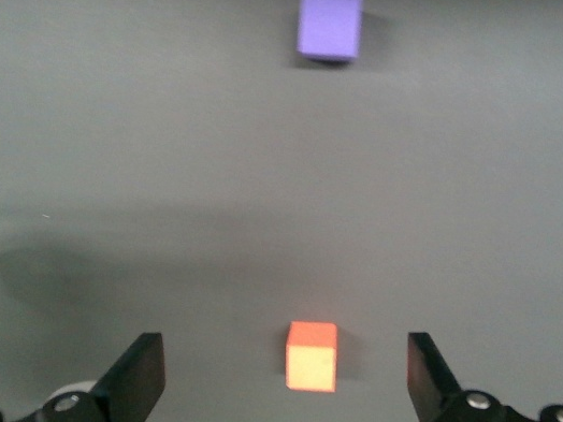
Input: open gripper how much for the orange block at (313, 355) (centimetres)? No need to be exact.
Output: 7 centimetres
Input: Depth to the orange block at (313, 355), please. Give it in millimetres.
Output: 534 millimetres
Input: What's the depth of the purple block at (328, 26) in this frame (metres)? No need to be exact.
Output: 0.45 metres
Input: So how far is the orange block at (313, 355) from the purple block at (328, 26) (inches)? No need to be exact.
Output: 16 inches
